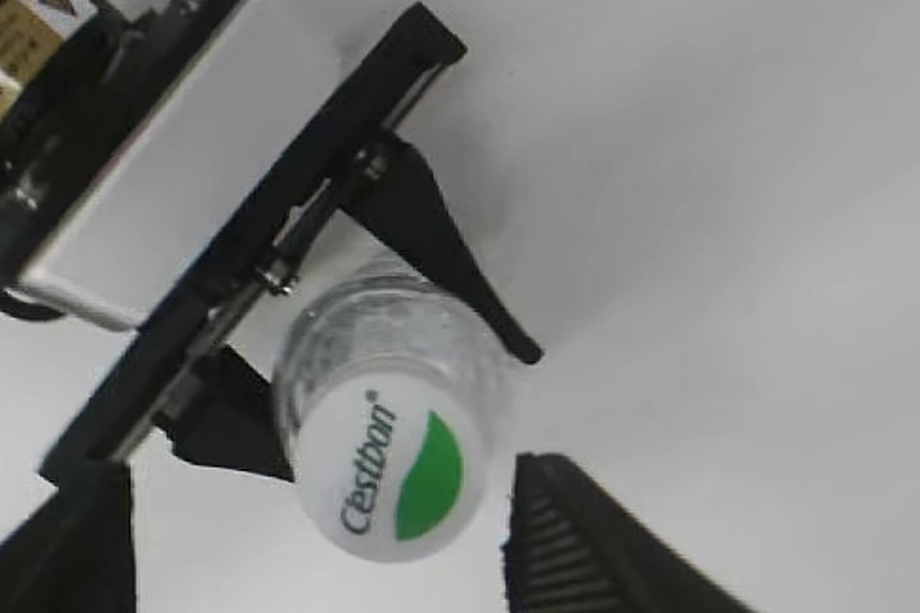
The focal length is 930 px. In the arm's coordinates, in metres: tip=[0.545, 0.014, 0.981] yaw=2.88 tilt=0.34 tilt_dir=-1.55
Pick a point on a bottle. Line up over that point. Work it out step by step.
Bottle: at (392, 371)
Going straight down, the gripper lands at: (339, 476)
Gap right in the picture ≈ 0.008 m
Gap up in the picture ≈ 0.017 m
Picture right, in the arm's axes = (cos(yaw), sin(yaw)) = (cos(2.88), sin(2.88)) = (-0.966, 0.259)
Picture up, in the arm's axes = (-sin(yaw), cos(yaw)) = (-0.259, -0.966)
Move = gap right × picture right + gap up × picture up = 0.008 × (-0.966, 0.259) + 0.017 × (-0.259, -0.966) = (-0.012, -0.014) m
New position = tip + move = (0.545, 0.014) + (-0.012, -0.014) = (0.533, 0.000) m
Length of the move = √((-0.012)² + (-0.014)²) = 0.018 m
Already lined up (within 0.02 m)? 0.018 < 0.02, so yes
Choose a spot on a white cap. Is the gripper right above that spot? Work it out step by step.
White cap: at (389, 451)
Going straight down, the gripper lands at: (339, 476)
Gap right in the picture ≈ 0.007 m
Gap up in the picture ≈ 0.004 m
Picture right, in the arm's axes = (cos(yaw), sin(yaw)) = (cos(2.88), sin(2.88)) = (-0.966, 0.259)
Picture up, in the arm's axes = (-sin(yaw), cos(yaw)) = (-0.259, -0.966)
Move = gap right × picture right + gap up × picture up = 0.007 × (-0.966, 0.259) + 0.004 × (-0.259, -0.966) = (-0.008, -0.002) m
New position = tip + move = (0.545, 0.014) + (-0.008, -0.002) = (0.537, 0.012) m
Length of the move = √((-0.008)² + (-0.002)²) = 0.008 m
Lined up (within 0.02 m)? 0.008 < 0.02, so yes
